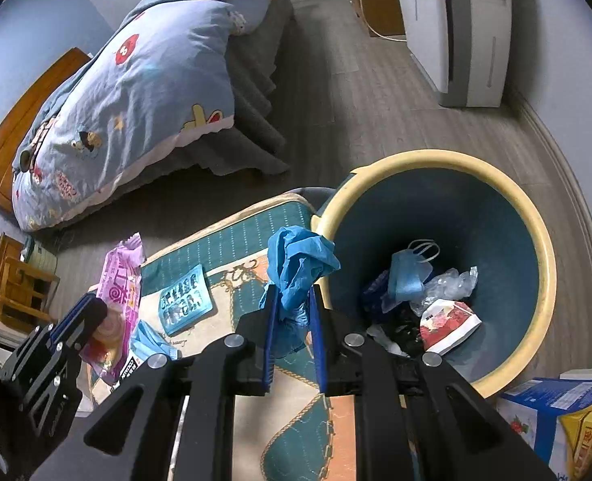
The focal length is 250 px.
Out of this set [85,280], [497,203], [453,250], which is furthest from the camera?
[85,280]

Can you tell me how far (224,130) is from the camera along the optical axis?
17.96 inches

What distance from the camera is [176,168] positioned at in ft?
1.849

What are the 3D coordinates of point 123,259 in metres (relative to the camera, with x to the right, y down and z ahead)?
(-0.124, 0.015, 0.147)

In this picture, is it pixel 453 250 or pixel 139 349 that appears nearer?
pixel 139 349

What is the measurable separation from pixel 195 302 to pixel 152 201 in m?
0.724

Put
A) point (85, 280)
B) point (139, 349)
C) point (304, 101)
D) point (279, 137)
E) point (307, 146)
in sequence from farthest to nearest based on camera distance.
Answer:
point (85, 280)
point (304, 101)
point (307, 146)
point (279, 137)
point (139, 349)

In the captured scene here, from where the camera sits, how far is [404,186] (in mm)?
266

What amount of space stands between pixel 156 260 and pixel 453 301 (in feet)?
1.524

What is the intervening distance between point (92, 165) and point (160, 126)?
381mm

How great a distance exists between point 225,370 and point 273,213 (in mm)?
251

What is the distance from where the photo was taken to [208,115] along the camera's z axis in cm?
33.5

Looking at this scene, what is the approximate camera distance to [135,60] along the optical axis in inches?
11.05

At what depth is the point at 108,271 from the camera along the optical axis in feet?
0.480

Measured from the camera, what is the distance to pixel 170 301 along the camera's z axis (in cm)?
31.0

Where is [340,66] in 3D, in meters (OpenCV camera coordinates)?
(0.183, -0.701, 0.814)

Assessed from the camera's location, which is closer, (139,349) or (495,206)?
(495,206)

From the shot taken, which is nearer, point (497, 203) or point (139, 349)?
point (497, 203)

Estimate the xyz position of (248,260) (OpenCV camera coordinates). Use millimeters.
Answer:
(-57, 24, 294)

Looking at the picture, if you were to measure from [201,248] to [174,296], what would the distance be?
0.257ft

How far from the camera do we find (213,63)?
0.965ft

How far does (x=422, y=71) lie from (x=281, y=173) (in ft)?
2.029

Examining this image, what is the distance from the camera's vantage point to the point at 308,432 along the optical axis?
0.191 m
